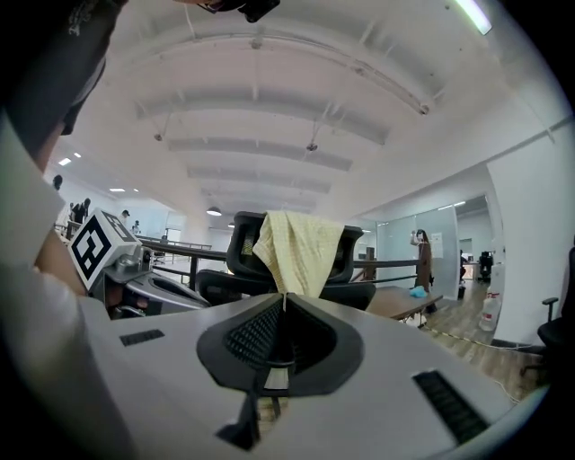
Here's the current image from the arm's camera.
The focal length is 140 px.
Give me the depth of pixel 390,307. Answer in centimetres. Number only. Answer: 72.2
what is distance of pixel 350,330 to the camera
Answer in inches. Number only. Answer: 2.1
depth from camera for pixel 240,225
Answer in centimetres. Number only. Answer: 28.8
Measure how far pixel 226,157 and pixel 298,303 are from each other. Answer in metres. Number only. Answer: 4.509
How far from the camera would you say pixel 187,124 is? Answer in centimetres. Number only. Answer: 233.5
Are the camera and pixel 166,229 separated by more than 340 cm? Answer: yep
